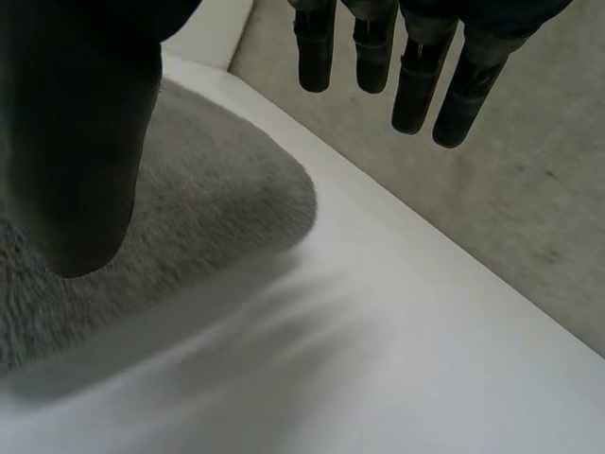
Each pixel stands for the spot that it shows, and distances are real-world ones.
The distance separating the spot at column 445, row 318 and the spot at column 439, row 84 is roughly 411 mm.
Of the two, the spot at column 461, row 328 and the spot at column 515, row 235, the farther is the spot at column 515, row 235.
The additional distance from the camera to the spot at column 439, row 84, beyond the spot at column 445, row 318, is 226 mm.
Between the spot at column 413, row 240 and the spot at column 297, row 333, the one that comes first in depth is the spot at column 297, row 333.
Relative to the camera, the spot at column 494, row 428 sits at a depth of 286 mm.
